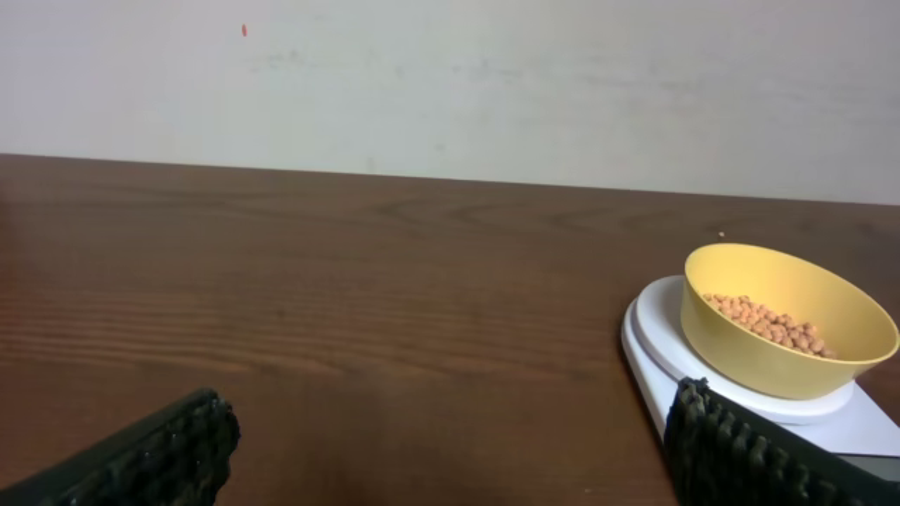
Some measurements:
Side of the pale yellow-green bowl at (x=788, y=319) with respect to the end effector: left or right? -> Right.
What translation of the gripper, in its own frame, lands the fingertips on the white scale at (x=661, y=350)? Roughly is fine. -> The TCP reaches the white scale at (x=661, y=350) after a tool-frame translation of 5 inches to the right, 5 inches down and 7 inches forward.
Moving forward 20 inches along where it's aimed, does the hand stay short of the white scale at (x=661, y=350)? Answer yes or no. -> no
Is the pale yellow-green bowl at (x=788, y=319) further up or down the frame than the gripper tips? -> The pale yellow-green bowl at (x=788, y=319) is further up in the frame.
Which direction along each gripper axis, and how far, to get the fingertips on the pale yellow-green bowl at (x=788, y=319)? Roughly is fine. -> It's 9 inches to the right, 4 inches down and 8 inches forward.
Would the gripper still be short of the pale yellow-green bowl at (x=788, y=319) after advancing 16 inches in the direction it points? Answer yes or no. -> no
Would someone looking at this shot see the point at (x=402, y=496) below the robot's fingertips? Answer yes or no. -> Yes.
